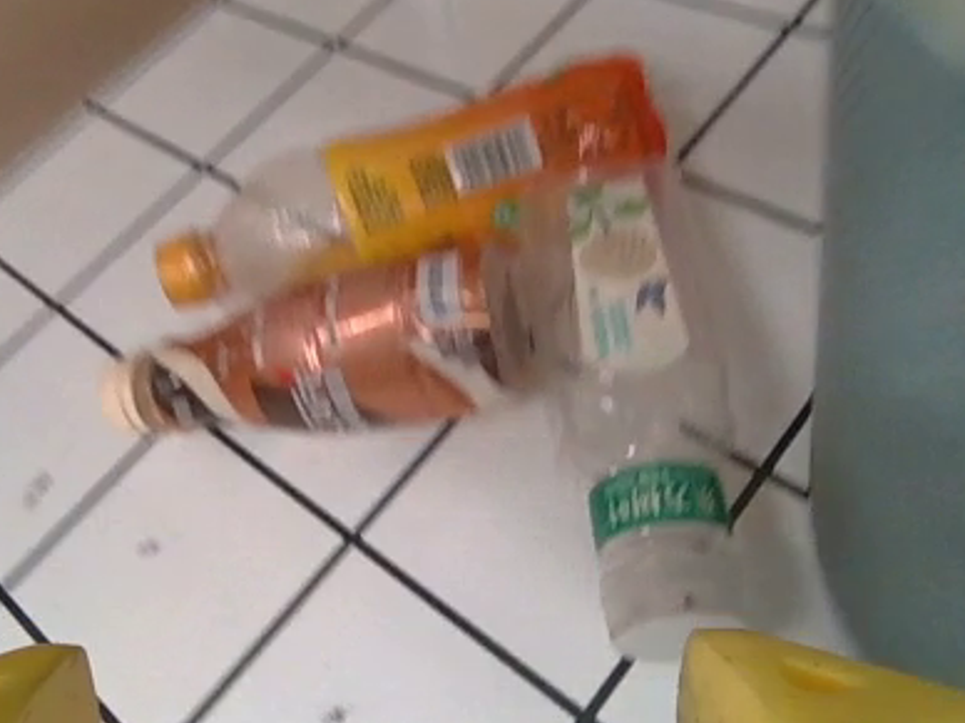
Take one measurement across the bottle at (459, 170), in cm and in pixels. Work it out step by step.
Actual size ≈ 20.0 cm
Opposite edges: (157, 266), (655, 109)
Size in pixels = sqrt((655 - 157)^2 + (266 - 109)^2) = 522 px
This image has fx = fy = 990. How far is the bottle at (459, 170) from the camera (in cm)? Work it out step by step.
Distance from the camera = focal length * actual size / size in pixels = 990 * 20.0 / 522 = 37.9 cm
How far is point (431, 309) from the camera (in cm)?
32.1
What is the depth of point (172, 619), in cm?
35.1
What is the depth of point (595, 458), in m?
0.300
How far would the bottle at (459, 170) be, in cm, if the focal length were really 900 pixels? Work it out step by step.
Distance from the camera = focal length * actual size / size in pixels = 900 * 20.0 / 522 = 34.5 cm
